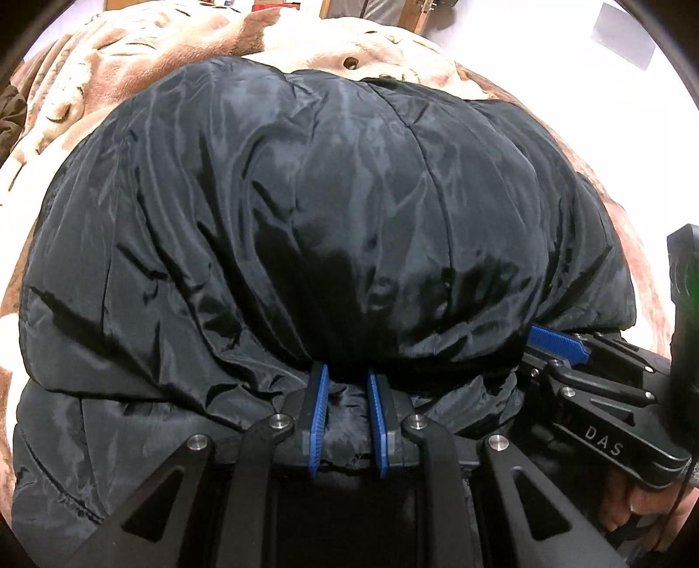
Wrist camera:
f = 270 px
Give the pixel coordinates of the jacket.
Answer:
[332, 210]
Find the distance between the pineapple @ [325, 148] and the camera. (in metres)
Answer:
no pineapple in view
